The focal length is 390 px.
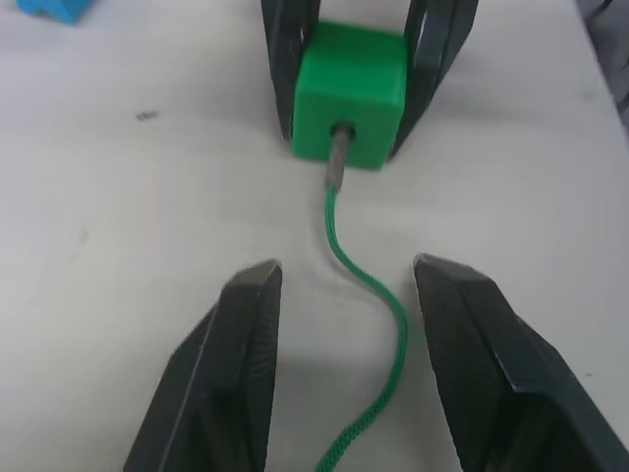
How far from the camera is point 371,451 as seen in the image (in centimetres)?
8.5

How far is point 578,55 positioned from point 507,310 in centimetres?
15.0

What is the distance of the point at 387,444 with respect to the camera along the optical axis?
0.280 feet

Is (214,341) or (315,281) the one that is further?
(315,281)

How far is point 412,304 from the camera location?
102mm

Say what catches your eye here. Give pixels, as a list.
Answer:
- lace (336, 246)

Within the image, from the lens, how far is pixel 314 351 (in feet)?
0.312

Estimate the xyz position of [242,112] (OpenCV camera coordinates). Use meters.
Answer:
(-0.024, -0.041, 0.129)

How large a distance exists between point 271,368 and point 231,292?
0.017m

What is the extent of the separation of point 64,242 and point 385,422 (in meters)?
0.096

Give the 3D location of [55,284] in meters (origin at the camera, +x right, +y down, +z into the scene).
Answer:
(-0.068, 0.013, 0.100)

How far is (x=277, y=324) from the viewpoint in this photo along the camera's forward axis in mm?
85

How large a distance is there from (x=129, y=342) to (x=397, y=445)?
6.7 cm

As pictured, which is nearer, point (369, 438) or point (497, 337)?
point (497, 337)

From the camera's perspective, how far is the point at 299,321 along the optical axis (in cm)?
9.9

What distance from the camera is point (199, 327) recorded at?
70 mm

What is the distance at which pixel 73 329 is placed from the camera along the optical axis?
94mm

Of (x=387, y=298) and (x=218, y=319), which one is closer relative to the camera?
(x=218, y=319)
